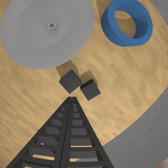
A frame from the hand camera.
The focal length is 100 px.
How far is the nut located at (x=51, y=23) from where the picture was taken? 174 mm
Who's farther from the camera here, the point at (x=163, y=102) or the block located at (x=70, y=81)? the point at (x=163, y=102)
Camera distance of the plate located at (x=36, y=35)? 183 mm
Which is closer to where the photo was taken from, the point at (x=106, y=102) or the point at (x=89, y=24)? the point at (x=89, y=24)
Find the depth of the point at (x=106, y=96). 243 mm
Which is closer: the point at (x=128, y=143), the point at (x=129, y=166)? the point at (x=128, y=143)
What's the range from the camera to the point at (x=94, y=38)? 201 mm
